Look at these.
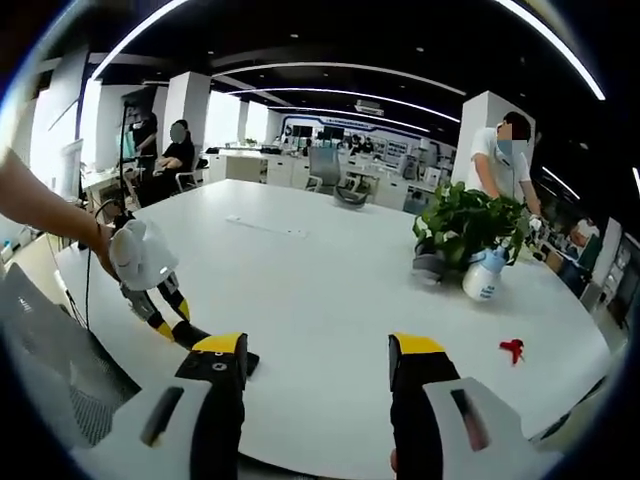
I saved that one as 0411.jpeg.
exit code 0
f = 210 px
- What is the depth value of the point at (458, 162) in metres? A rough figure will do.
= 2.21
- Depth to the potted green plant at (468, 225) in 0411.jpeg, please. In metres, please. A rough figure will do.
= 0.44
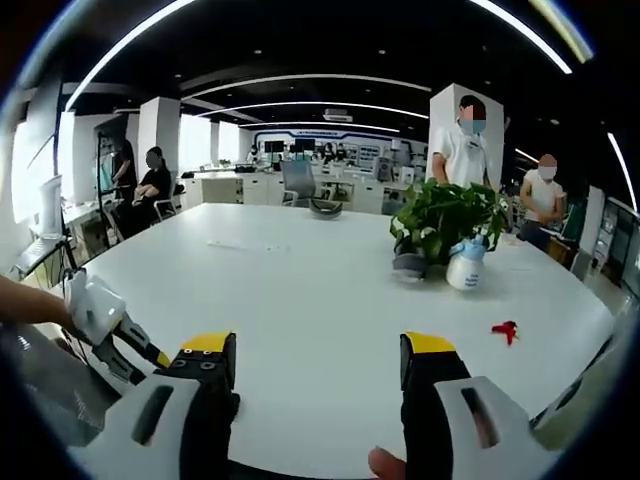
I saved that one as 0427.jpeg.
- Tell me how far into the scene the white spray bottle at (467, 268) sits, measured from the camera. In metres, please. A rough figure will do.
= 0.44
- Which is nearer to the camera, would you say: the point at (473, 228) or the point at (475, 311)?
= point at (475, 311)
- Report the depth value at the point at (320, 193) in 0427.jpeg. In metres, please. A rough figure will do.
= 2.55
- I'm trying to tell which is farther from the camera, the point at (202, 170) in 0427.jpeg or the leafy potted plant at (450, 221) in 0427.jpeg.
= point at (202, 170) in 0427.jpeg
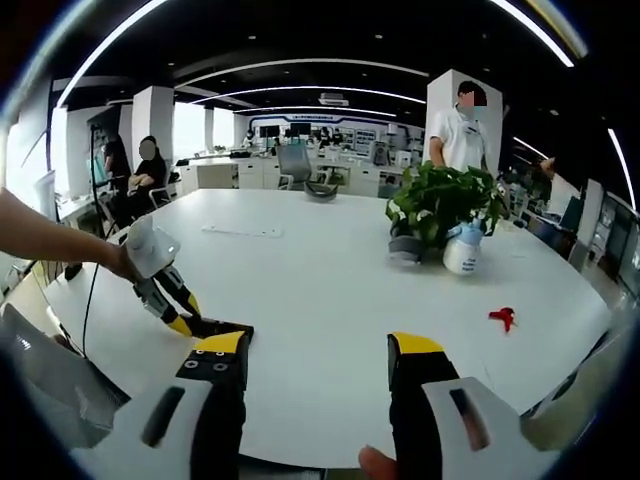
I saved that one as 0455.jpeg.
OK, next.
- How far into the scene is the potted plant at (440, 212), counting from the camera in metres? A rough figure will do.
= 0.49
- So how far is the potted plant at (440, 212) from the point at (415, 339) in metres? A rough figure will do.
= 0.49
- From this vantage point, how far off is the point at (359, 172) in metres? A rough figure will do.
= 2.40
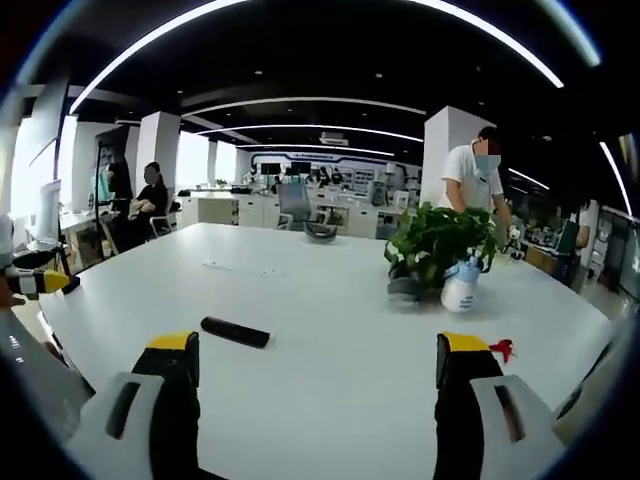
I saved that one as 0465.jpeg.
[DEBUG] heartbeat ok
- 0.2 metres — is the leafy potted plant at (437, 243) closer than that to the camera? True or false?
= False
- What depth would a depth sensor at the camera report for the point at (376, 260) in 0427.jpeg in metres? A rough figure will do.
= 0.65
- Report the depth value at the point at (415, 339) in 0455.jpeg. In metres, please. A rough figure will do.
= 0.10
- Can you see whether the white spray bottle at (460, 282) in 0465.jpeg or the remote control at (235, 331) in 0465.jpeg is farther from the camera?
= white spray bottle
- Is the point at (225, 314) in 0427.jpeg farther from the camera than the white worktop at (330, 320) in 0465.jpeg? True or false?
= False
